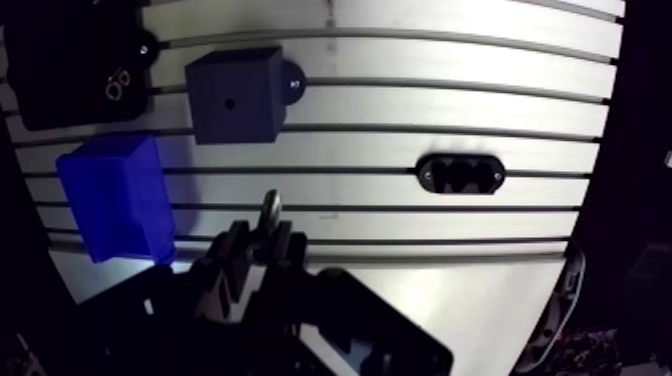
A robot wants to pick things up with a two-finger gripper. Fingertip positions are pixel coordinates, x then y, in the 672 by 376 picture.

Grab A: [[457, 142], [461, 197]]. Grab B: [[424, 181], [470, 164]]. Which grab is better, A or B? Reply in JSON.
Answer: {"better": "A", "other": "too_narrow"}

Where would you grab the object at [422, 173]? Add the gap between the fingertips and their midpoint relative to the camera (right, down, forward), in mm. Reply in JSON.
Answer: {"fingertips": [[460, 143], [465, 197]], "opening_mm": 69, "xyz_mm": [144, -30, 404]}

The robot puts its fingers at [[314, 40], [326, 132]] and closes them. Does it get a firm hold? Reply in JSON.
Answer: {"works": false, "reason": "misses"}

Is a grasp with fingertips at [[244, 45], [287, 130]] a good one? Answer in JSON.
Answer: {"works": true}

